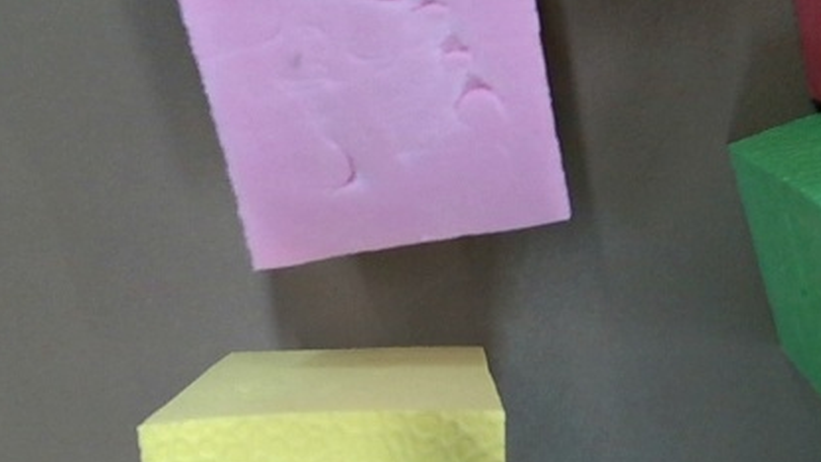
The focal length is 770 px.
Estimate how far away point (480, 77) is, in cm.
13.7
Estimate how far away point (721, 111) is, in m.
0.19
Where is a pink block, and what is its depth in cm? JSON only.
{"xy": [370, 52], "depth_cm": 13.7}
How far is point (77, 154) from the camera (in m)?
0.21
